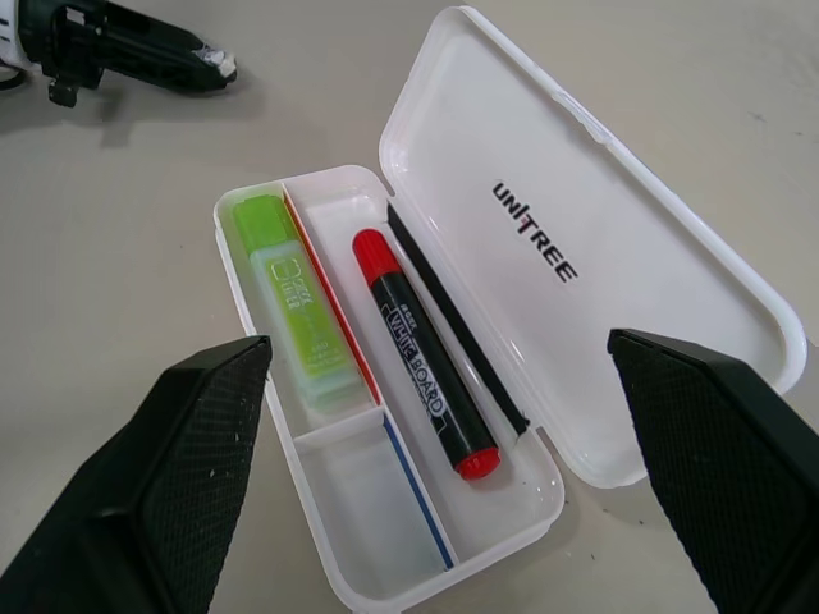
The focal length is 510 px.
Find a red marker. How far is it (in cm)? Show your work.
Position in the image: (422, 352)
Endpoints: (404, 363), (442, 344)
Size in the image = √((442 − 404)² + (363 − 344)²) = 42 px
Physical size ≈ 1.7 cm
Depth = focal length × physical size ÷ size in the image = 510 × 1.7 ÷ 42 = 20.6 cm
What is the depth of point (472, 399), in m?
0.20
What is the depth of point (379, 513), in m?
0.18
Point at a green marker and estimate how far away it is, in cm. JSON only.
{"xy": [296, 301], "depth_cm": 21.5}
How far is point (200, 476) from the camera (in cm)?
6.9
